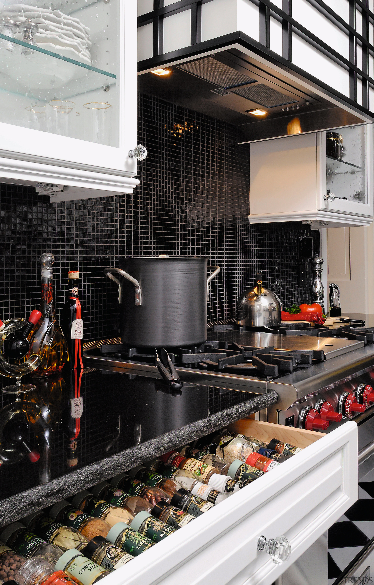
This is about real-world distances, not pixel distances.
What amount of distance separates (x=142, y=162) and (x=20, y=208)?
1.95 feet

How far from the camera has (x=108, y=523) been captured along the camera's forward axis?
728mm

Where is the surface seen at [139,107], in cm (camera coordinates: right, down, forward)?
(-17, -68, 173)

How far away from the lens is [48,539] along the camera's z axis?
69 centimetres

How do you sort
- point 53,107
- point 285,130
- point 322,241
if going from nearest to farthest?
point 53,107 → point 285,130 → point 322,241

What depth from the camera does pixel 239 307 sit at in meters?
2.03

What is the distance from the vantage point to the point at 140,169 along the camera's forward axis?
1755 mm

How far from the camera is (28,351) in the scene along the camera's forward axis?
1.11 meters

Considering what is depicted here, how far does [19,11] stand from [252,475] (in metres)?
1.04

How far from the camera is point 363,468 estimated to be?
1.43 m

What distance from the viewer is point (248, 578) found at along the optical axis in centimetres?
69

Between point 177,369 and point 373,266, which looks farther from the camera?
point 373,266

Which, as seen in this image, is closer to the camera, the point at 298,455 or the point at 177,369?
the point at 298,455

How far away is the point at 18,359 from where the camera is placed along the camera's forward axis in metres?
1.11

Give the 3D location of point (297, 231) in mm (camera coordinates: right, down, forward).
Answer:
(658, -364, 2814)

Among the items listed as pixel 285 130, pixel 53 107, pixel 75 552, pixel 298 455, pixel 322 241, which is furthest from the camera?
pixel 322 241

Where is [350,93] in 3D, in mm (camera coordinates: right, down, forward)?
(652, -792, 1879)

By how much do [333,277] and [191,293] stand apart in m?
2.47

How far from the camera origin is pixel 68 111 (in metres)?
1.09

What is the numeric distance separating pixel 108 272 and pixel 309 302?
1819 mm

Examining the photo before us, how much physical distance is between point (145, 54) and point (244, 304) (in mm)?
1034

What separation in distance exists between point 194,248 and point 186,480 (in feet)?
4.19

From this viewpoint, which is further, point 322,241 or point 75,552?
point 322,241
